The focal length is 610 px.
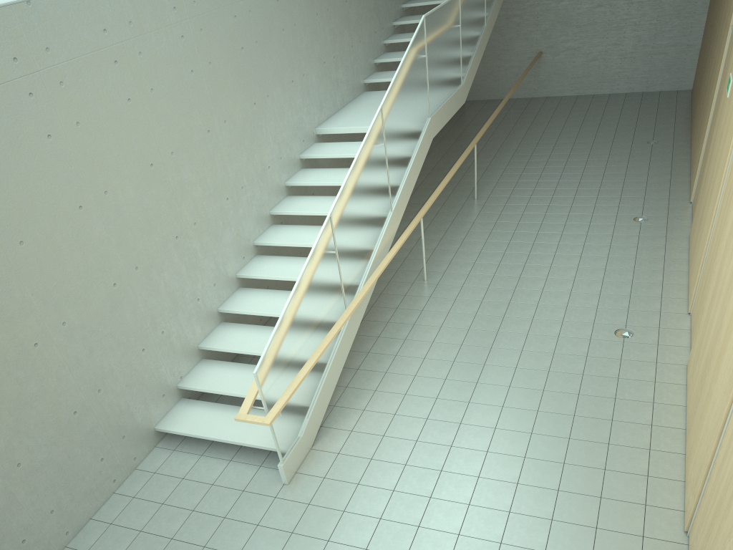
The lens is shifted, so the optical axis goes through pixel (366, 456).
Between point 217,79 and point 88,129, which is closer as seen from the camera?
point 88,129

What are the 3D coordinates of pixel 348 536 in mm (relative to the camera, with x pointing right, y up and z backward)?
(-144, -629, -4805)

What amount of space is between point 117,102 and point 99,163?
1.81ft

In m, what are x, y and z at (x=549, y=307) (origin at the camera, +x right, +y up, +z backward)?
(2.08, 1.70, -6.92)

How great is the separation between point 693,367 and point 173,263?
4874 millimetres

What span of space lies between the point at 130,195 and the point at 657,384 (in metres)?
5.01

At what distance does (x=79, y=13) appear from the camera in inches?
176

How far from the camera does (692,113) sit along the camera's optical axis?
1100 cm

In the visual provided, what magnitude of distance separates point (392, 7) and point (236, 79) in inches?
192

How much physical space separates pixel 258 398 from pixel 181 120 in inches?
104

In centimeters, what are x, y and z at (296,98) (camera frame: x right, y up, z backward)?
(-85, 435, -737)

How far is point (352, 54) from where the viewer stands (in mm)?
8530

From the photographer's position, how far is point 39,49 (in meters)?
4.23

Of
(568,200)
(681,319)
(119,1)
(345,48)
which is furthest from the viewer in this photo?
(568,200)

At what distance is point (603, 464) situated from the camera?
5024 mm

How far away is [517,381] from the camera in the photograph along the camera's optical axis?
5991mm

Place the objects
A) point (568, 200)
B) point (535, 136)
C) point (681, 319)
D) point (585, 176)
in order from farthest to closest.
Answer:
point (535, 136), point (585, 176), point (568, 200), point (681, 319)

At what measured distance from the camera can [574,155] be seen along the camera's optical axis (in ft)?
34.2

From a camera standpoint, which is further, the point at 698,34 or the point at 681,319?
the point at 698,34

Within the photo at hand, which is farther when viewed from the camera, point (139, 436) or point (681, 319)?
point (681, 319)

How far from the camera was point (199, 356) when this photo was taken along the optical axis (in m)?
6.40

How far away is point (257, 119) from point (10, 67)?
3101mm

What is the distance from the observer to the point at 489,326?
6.79 metres
